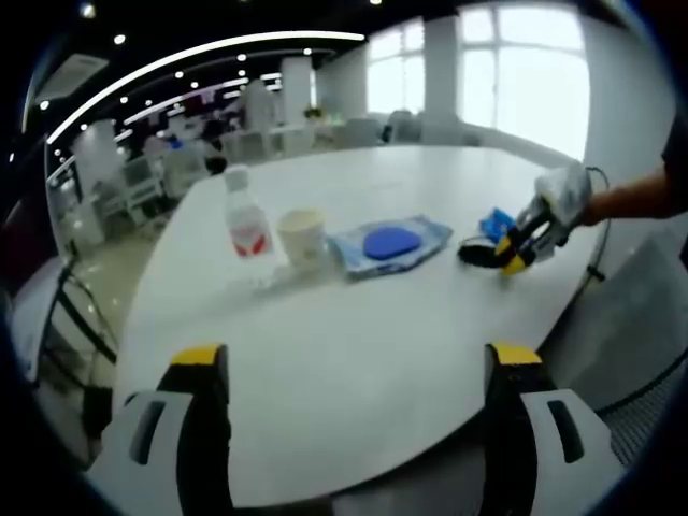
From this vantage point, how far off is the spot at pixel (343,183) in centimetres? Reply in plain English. Its depth is about 69.1cm.
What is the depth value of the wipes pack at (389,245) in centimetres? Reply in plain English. Estimated at 38.4cm.
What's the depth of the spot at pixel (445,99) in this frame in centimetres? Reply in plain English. Estimated at 237.5cm.
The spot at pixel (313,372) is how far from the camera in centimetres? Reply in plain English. Roughly 21.7cm.
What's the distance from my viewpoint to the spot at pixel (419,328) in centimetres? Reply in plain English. It's roughly 26.1cm from the lens.
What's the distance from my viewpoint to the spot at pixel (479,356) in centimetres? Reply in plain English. I'd estimate 21.9cm.
